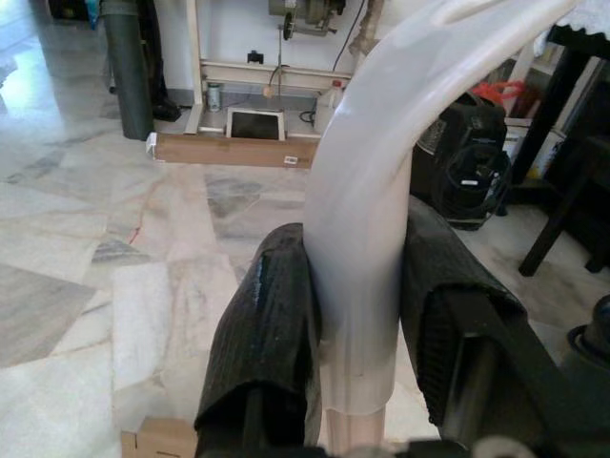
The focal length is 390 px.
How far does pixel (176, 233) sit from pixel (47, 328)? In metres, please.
~0.398 m
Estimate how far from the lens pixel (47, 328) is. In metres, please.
~0.821 m
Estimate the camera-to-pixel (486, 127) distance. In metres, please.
~1.137 m
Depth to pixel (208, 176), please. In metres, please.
~1.369 m
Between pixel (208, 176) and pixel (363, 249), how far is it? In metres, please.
~1.364 m
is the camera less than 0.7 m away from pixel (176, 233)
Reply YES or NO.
NO
